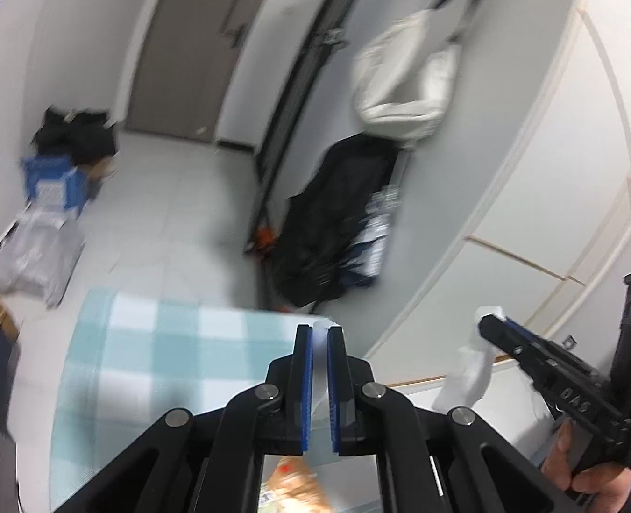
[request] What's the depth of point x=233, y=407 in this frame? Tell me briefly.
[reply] Depth: 0.2 feet.
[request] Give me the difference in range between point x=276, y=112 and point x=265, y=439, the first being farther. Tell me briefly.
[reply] Close to 6.2 feet.
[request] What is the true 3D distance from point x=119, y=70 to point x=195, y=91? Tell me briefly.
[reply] Around 2.3 feet, point to point.
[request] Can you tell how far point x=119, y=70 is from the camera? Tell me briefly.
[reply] The depth is 4.9 feet.
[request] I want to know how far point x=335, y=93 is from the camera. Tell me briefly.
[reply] It's roughly 3.2 feet from the lens.
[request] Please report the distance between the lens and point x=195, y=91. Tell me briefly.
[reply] It's 6.4 feet away.
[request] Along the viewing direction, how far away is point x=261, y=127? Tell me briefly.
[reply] 7.6 feet.
